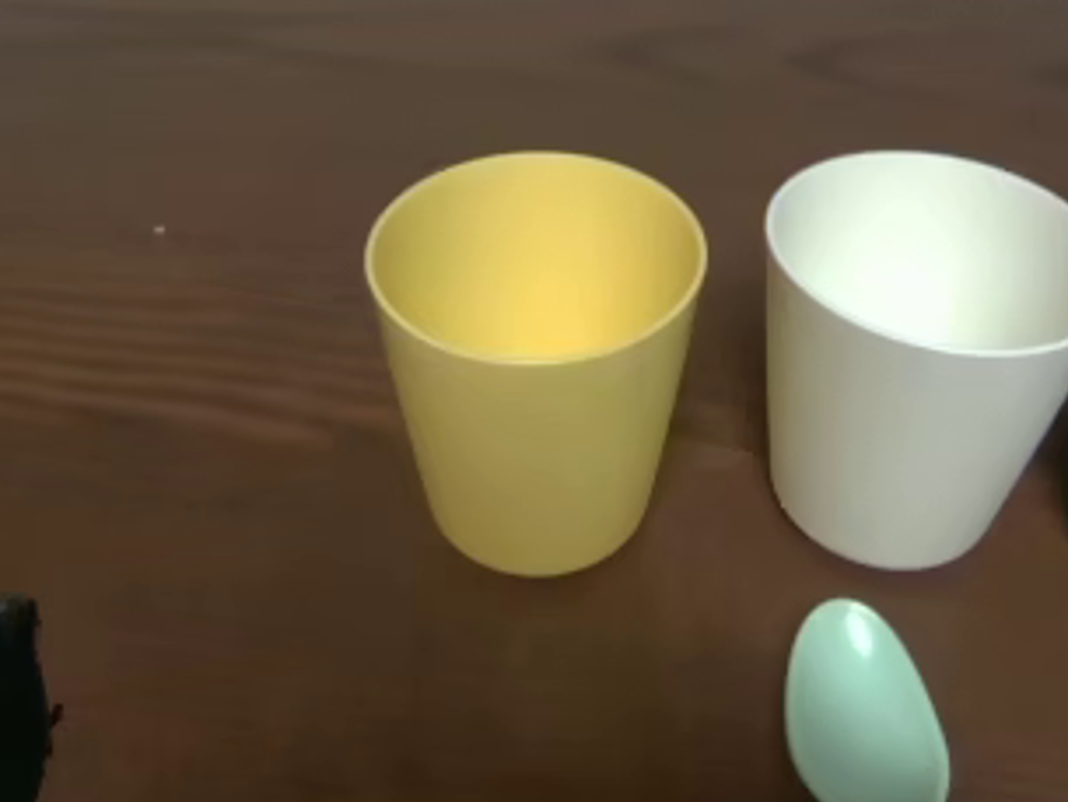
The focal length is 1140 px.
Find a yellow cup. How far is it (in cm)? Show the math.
Position in the image: (537, 246)
Endpoints: (467, 555), (559, 156)
Apparent size = sqrt((559 - 467)^2 + (555 - 156)^2) = 409 px
True size ≈ 10.1 cm
Depth = focal length * true size / apparent size = 1140 * 10.1 / 409 = 28.2 cm
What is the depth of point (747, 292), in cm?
37.5
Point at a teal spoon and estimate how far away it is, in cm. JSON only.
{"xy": [863, 730], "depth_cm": 23.9}
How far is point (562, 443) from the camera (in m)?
0.241
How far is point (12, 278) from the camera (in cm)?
37.9
